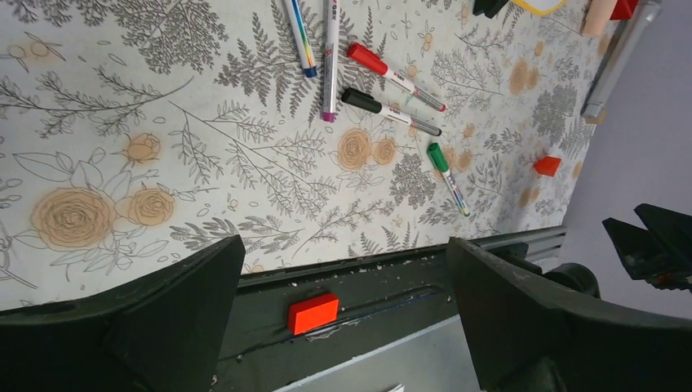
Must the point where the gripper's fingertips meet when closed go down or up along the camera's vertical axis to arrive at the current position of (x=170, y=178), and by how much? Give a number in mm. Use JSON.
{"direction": "up", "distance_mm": 33}

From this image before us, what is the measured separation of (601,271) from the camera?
0.749 metres

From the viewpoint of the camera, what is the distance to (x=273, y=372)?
0.346 meters

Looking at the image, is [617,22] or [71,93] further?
[617,22]

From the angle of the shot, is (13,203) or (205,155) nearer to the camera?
(13,203)

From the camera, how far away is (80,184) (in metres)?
0.205

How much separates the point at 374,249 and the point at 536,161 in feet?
1.205

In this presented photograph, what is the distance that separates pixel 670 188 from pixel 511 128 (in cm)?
41.2

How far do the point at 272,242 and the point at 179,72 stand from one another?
0.491 ft

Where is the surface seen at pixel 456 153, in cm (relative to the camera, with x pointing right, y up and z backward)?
(13.5, 5.7, -43.3)

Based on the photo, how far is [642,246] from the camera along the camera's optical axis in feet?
1.493

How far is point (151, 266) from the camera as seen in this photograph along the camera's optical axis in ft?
0.803

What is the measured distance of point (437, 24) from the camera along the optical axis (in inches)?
13.63

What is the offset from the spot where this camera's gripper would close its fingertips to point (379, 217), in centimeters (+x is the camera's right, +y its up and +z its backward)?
(3.7, -0.1, -23.1)

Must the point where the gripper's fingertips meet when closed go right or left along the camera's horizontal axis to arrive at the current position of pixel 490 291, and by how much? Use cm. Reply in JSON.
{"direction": "right", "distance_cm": 4.4}

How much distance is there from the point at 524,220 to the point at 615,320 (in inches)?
24.84

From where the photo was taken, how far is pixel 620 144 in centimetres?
70.7

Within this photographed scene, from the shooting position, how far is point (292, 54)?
26.1 cm

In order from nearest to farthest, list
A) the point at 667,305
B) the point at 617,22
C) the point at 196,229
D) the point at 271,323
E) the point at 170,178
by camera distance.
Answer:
1. the point at 170,178
2. the point at 196,229
3. the point at 271,323
4. the point at 617,22
5. the point at 667,305

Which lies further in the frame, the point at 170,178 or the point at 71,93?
the point at 170,178

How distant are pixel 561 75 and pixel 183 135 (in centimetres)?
57.0

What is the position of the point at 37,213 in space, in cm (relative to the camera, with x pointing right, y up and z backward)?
(-17.6, -0.8, -19.6)

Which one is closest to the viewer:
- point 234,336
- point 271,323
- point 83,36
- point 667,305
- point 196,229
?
point 83,36

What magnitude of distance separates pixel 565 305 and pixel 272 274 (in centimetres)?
27.0

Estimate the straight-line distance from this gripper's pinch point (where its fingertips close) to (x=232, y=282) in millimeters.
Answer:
46

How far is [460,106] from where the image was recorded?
1.345 ft

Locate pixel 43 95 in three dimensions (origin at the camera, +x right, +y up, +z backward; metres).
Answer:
(-0.160, 0.055, -0.183)
